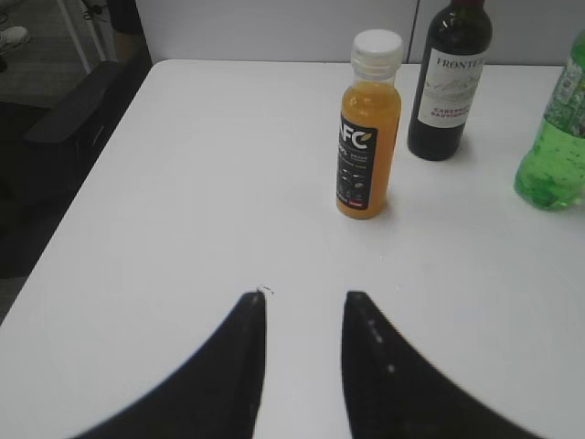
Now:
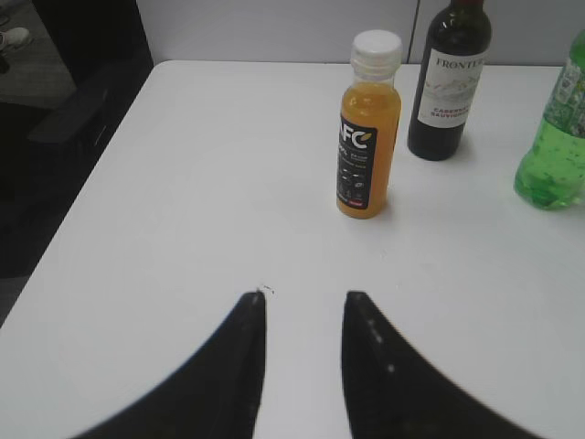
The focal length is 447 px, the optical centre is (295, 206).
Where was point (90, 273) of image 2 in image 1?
[88, 274]
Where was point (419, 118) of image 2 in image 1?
[419, 118]
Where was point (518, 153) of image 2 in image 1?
[518, 153]
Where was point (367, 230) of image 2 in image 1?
[367, 230]
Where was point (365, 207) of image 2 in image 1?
[365, 207]
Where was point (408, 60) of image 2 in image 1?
[408, 60]
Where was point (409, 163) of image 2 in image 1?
[409, 163]
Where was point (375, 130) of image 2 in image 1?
[375, 130]
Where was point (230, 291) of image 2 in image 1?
[230, 292]
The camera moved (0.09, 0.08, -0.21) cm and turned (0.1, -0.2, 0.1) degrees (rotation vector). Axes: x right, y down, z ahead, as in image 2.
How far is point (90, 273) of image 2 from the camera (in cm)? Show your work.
Match in image 1: (88, 274)
Lens distortion: small
Without the rotation = (88, 274) rotated by (-0.1, 0.2, -0.1) degrees = (90, 275)
Parallax in y = 275 - 273 = 2 px, too small to triangulate
Estimated depth ≈ 42.3 cm
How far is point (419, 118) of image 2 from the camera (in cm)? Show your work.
Match in image 1: (419, 118)
Lens distortion: small
Without the rotation = (419, 118) rotated by (-0.1, 0.2, -0.1) degrees = (420, 119)
Parallax in x = 420 - 419 = 1 px, too small to triangulate
Estimated depth ≈ 50.8 cm
